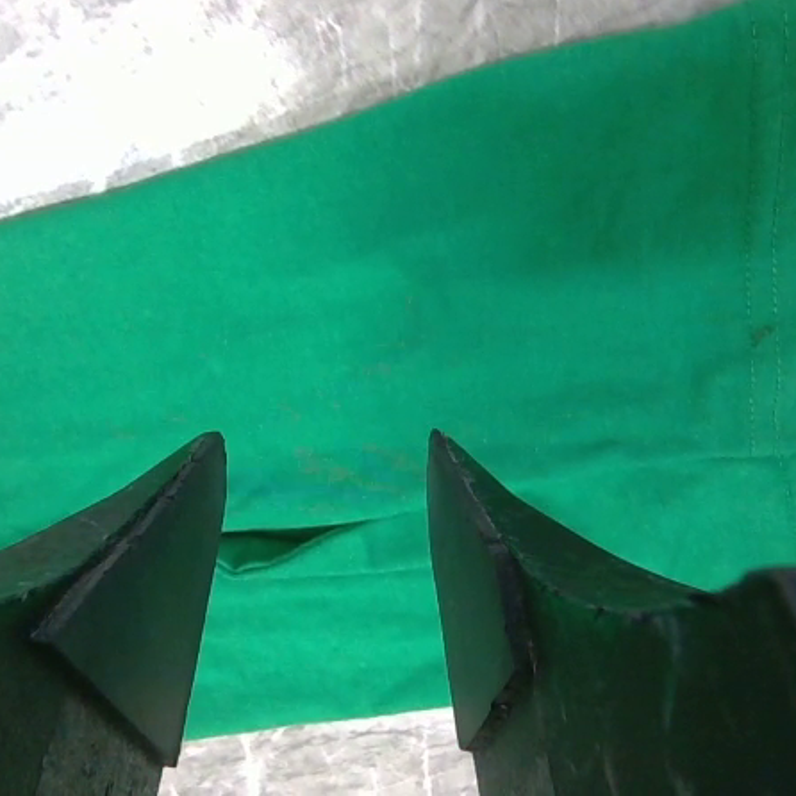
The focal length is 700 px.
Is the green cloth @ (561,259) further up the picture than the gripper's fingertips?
Yes.
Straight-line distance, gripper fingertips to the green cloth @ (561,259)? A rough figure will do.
86 mm.
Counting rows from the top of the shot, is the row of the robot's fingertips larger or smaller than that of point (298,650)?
Smaller.
